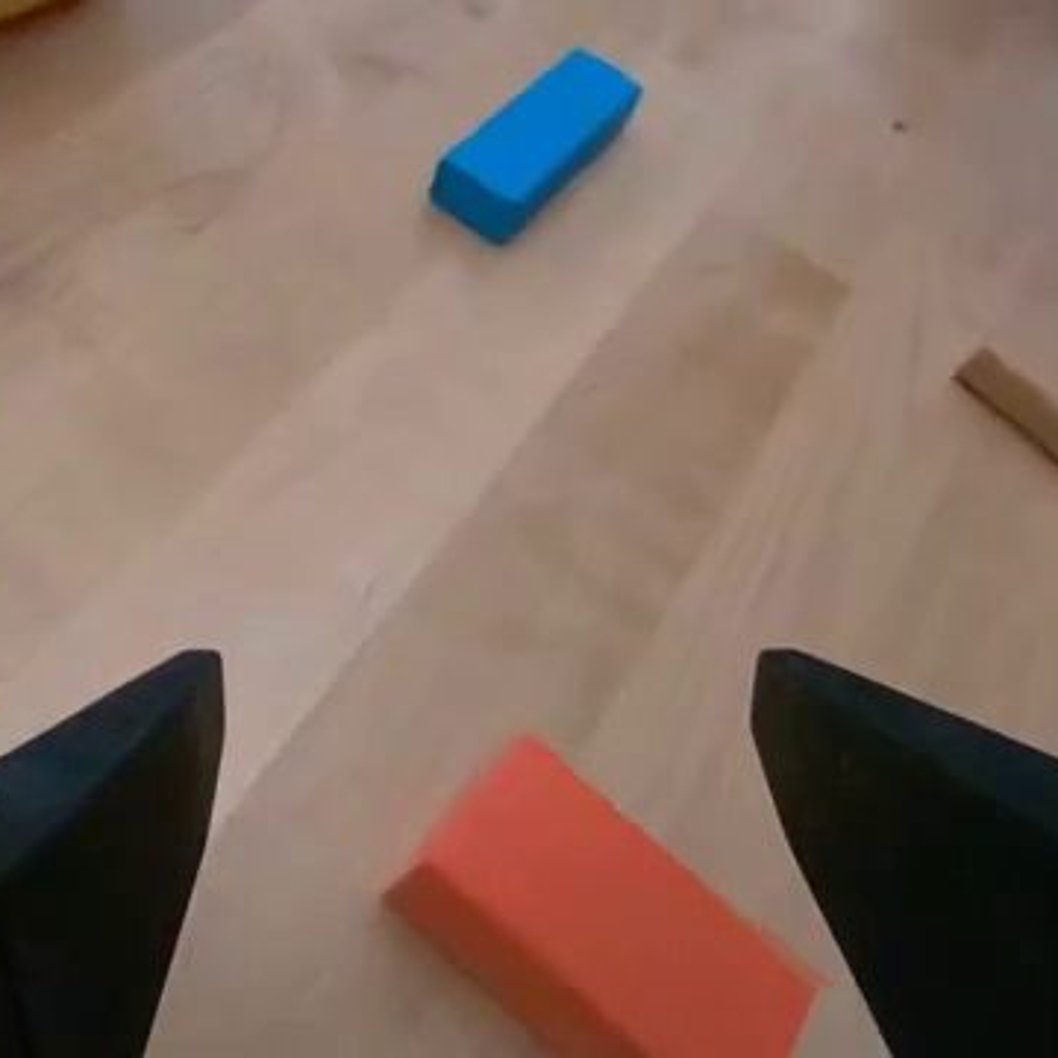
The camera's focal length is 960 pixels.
- I'm curious, is the blue brick located at <539, 142> wider than 0.48 inches? Yes or no?
- yes
- Taking the blue brick located at <539, 142> as the reference, is the orange-red block located at <551, 897> closer or farther from the camera's point of view?
- closer
- The orange-red block located at <551, 897> is the goal: which vertical direction on screen gets the blue brick located at <539, 142> there?
- down
